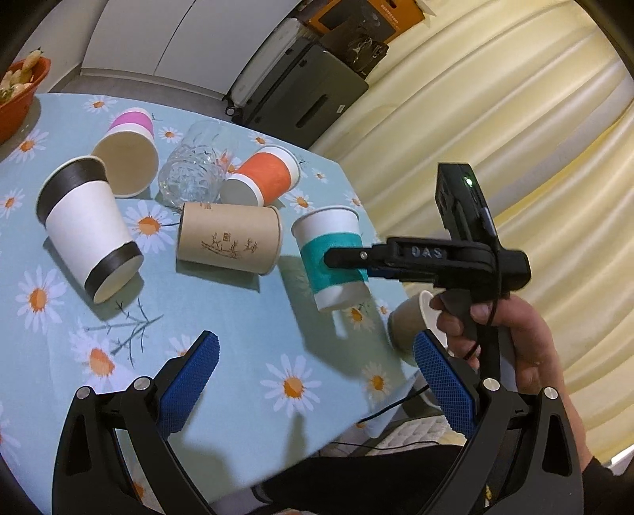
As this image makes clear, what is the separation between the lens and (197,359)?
0.289 ft

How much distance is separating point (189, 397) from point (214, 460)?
11.7 centimetres

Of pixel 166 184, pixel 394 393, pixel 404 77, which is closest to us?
pixel 166 184

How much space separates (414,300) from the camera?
348 millimetres

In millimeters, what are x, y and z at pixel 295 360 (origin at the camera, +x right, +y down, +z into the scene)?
(-23, 96, 235)

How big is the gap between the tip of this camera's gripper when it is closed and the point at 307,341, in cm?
13.7

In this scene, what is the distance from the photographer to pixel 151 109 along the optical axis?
0.255m

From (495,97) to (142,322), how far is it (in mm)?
1216

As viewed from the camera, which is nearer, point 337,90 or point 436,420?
point 436,420

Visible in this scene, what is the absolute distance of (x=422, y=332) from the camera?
0.105m

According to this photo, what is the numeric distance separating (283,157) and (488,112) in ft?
2.961

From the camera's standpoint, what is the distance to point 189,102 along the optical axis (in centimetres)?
99.7

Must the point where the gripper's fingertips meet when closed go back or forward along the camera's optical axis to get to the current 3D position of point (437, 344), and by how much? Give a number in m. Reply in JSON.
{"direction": "back", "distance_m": 0.037}

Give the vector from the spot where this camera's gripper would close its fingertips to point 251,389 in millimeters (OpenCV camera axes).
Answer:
(-58, 73, 59)

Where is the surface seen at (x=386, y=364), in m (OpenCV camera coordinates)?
(0.100, 0.145, 0.327)

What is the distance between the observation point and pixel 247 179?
0.797ft

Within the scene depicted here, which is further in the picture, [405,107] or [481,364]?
[405,107]

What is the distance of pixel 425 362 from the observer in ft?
0.321

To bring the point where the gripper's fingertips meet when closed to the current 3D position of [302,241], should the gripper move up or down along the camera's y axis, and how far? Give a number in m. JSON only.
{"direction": "up", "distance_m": 0.059}

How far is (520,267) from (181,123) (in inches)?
17.85

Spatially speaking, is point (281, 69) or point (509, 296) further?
point (281, 69)

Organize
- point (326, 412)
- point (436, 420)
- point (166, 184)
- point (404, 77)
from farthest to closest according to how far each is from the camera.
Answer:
point (404, 77) → point (436, 420) → point (326, 412) → point (166, 184)

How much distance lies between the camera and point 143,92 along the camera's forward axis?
78.1cm

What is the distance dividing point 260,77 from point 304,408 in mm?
1435

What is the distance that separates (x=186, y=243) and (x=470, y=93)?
114.3cm

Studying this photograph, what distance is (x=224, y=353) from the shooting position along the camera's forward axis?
191 millimetres

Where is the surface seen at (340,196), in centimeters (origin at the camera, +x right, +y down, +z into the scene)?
(4.6, -14.5, 49.8)
